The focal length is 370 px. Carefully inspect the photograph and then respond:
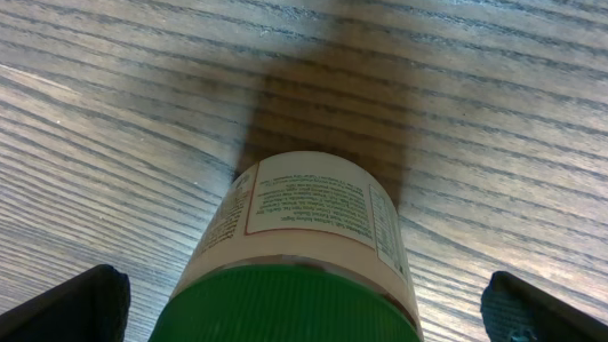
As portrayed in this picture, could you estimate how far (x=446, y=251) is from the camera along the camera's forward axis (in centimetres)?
14.6

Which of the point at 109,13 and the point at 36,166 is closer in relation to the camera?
the point at 109,13

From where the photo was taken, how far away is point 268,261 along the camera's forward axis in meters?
0.082

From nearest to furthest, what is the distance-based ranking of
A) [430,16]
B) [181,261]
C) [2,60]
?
[430,16] → [2,60] → [181,261]

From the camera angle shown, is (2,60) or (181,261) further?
(181,261)

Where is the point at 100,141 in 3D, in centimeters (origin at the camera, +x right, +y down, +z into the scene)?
(-7.8, -1.1, 14.1)

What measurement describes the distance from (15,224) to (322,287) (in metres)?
0.160

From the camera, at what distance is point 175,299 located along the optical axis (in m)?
0.084

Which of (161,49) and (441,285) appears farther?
(441,285)

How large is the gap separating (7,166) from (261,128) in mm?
110

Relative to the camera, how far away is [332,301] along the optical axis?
2.90 inches

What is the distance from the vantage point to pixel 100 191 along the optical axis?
0.151 metres

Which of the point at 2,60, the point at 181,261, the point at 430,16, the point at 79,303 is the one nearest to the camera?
the point at 79,303

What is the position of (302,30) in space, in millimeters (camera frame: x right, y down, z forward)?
(-1, -44, 115)

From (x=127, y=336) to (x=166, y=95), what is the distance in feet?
0.437

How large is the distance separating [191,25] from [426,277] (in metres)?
0.130

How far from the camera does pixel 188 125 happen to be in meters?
0.134

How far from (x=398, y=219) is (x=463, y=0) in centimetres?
7.5

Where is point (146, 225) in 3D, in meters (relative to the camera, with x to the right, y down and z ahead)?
(-0.066, 0.023, 0.157)

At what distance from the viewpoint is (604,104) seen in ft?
0.379

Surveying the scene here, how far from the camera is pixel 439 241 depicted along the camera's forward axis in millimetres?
145

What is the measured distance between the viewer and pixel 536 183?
130 mm
